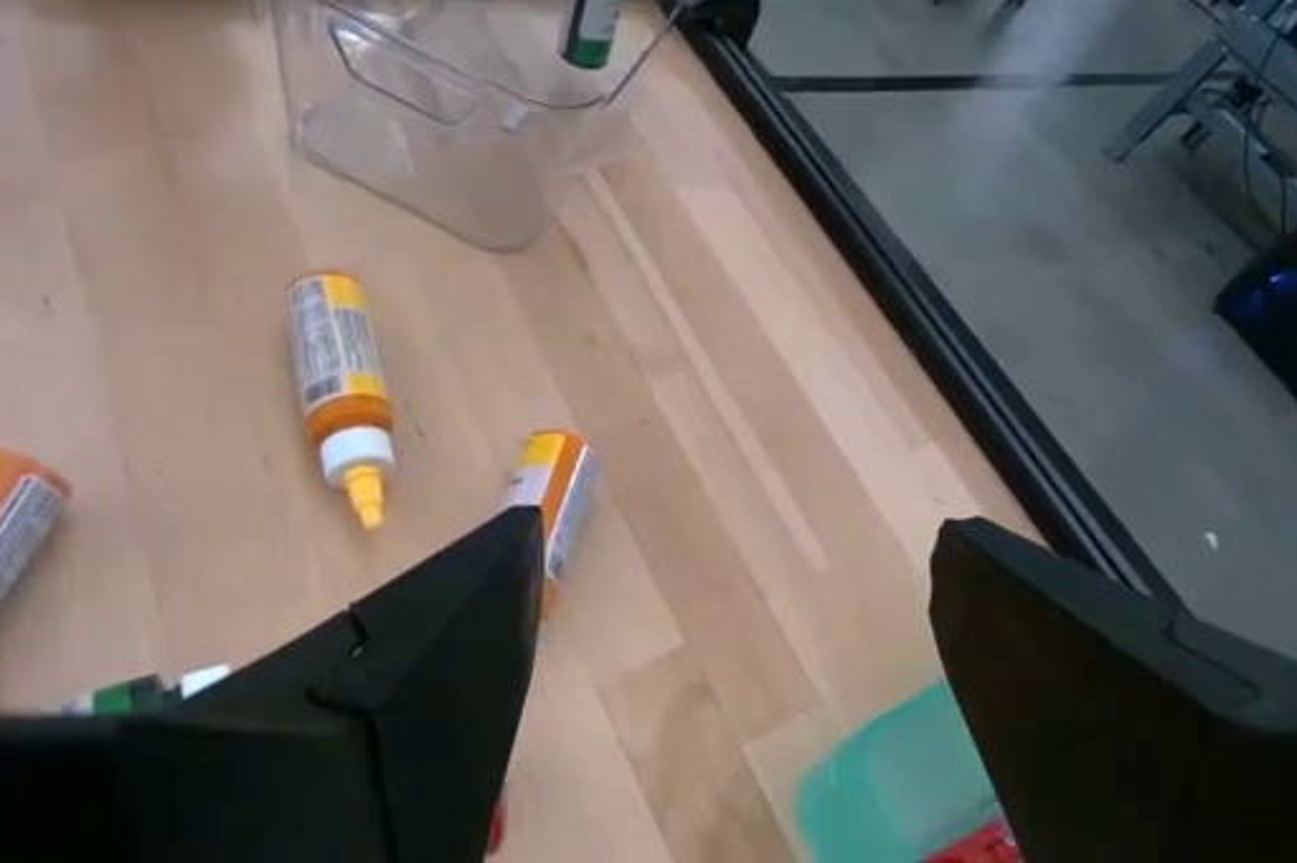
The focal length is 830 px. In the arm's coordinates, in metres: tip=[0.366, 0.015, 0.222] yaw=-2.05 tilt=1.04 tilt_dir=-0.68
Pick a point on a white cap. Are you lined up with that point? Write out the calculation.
White cap: pixel (361, 445)
Going straight down, the gripper lands at: (476, 839)
Gap right in the picture ≈ -0.070 m
Gap up in the picture ≈ 0.132 m
Picture right, in the arm's axes = (cos(yaw), sin(yaw)) = (cos(-2.05), sin(-2.05)) = (-0.461, -0.887)
Picture up, in the arm's axes = (-sin(yaw), cos(yaw)) = (0.887, -0.461)
Move = gap right · picture right + gap up · picture up = -0.070 · (-0.461, -0.887) + 0.132 · (0.887, -0.461) = (0.149, 0.001) m
Target = tip + move = (0.366, 0.015) + (0.149, 0.001) = (0.515, 0.016) m
Length of the move = √(0.149² + 0.001²) = 0.149 m
Lined up (within 0.02 m)? 0.149 ≥ 0.02, so no
